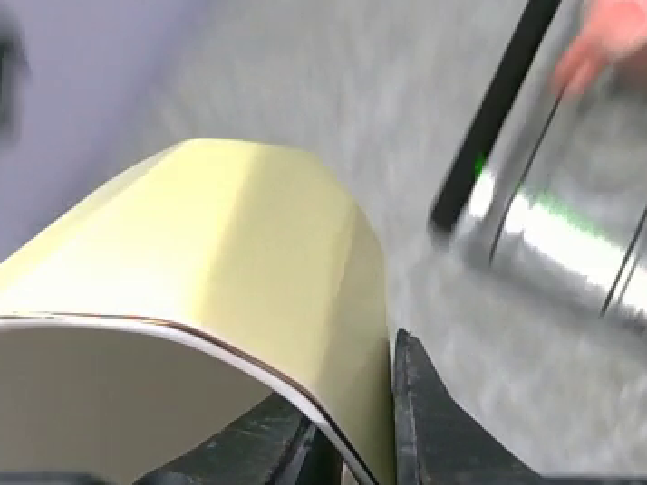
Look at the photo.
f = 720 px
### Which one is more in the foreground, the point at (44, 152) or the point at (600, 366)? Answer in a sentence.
Looking at the point at (44, 152) and the point at (600, 366), what sits nearer the lens is the point at (600, 366).

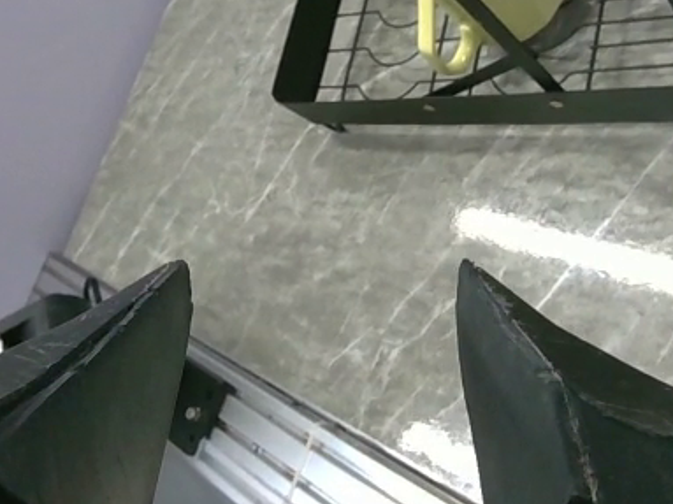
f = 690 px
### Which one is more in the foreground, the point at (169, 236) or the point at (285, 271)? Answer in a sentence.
Looking at the point at (169, 236) and the point at (285, 271), what sits nearer the lens is the point at (285, 271).

